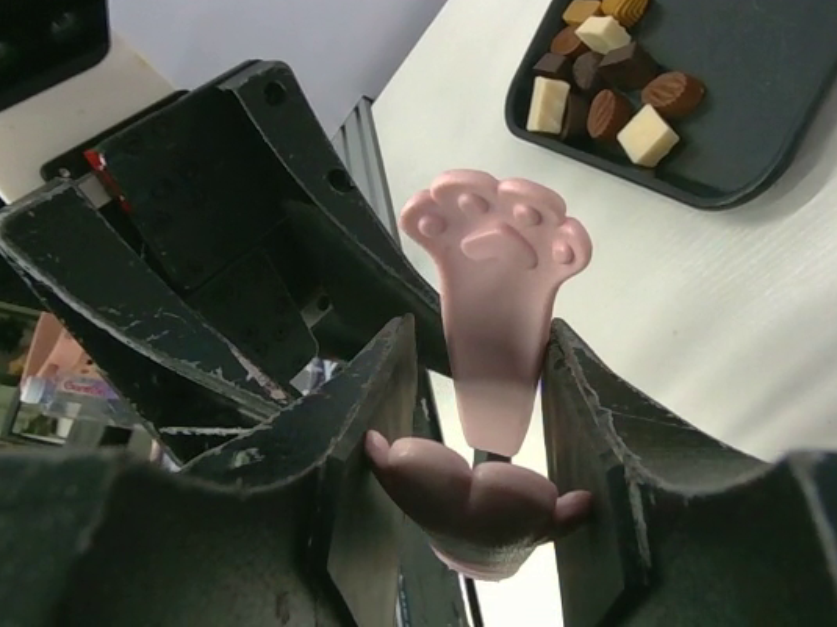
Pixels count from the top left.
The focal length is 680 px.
With the gripper held fixed, is a leftward move what the cream-white chocolate at pixel (646, 138) needs to line up with it? Return JSON.
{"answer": true}
gripper needs to avoid the black tray at pixel (762, 2) — move left or right? Return JSON.
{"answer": "left"}
Up or down in the image: which way must the black tray at pixel (762, 2) move to reach the cream-white chocolate at pixel (646, 138)? Return JSON.
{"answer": "down"}
